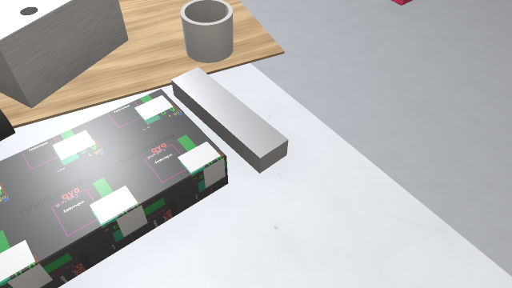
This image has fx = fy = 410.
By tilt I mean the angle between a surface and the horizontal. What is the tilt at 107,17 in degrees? 90
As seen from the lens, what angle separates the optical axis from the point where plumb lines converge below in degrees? 42
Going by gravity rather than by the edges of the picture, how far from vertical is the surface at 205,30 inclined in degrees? 1
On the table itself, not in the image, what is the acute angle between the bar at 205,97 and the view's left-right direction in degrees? 49
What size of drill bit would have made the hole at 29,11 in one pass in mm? 13
